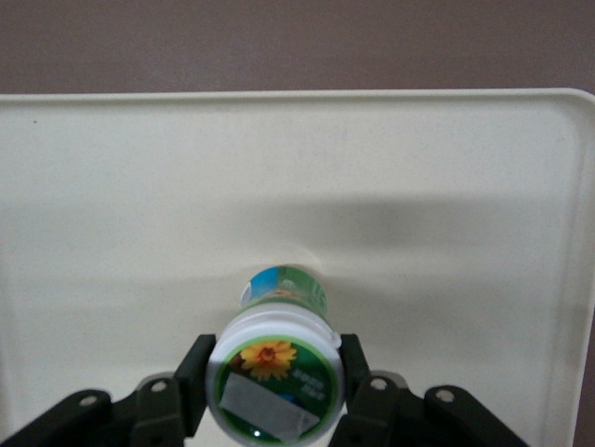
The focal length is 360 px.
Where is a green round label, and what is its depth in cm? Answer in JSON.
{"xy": [275, 384], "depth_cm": 13.2}
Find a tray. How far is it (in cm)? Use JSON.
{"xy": [437, 209], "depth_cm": 21.1}
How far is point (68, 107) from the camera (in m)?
0.204
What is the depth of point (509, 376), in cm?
23.1
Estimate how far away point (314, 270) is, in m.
0.220
